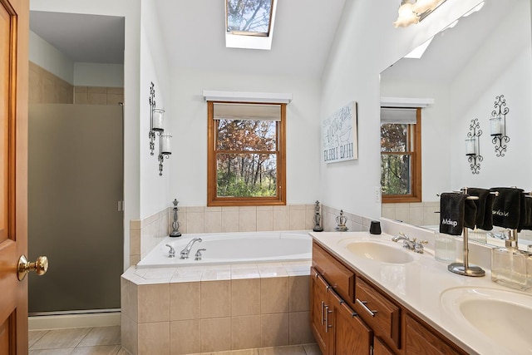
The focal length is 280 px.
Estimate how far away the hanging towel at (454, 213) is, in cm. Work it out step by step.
Opposite edges: (453, 192), (450, 235)
Physical size ≈ 17.2 cm
Apparent size = √((453 − 450)² + (235 − 192)²) = 43 px
Distance from the camera = focal length × physical size / apparent size = 280 × 17.2 / 43 = 112.0 cm
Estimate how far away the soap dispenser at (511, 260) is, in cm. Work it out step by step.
Opposite edges: (512, 230), (512, 288)
Physical size ≈ 20.5 cm
Apparent size = 288 − 230 = 58 px
Distance from the camera = focal length × physical size / apparent size = 280 × 20.5 / 58 = 99.0 cm
